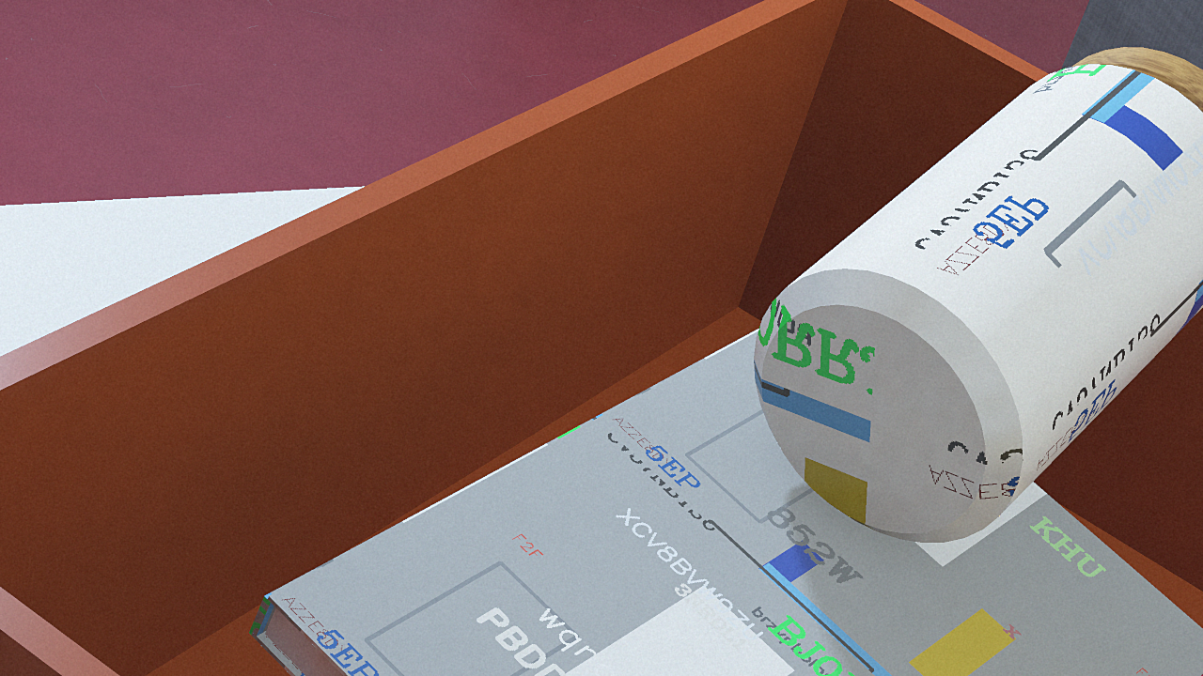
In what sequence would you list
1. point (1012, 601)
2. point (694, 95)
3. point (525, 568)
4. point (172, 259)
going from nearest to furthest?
point (525, 568), point (1012, 601), point (694, 95), point (172, 259)

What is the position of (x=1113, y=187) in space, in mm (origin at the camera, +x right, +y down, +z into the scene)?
(120, -35, 653)

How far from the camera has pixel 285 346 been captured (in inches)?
24.83

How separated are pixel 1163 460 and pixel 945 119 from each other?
0.383ft

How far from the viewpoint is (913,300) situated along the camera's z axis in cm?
60.8

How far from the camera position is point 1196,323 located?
2.554 feet

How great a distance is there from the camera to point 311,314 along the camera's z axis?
0.633m

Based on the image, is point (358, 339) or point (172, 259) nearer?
point (358, 339)

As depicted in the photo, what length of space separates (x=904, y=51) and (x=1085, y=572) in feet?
0.636

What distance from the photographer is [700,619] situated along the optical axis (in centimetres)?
61.1

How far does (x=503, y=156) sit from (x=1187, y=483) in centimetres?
24.5

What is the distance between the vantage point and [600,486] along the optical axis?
2.070 ft

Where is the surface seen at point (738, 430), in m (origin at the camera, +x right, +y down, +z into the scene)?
(0.033, 0.022, 0.663)

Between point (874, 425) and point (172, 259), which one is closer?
point (874, 425)

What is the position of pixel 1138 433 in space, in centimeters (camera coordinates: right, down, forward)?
(15.5, 2.8, 80.1)

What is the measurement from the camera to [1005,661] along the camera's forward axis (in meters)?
0.637

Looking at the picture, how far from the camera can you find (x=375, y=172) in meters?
2.362

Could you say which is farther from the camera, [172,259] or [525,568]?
[172,259]

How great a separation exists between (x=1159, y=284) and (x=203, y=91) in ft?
5.956

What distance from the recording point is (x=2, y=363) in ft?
1.801

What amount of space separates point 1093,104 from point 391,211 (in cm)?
17.4

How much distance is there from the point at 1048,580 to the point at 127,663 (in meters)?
0.219

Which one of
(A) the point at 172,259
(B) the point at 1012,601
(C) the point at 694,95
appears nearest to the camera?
(B) the point at 1012,601
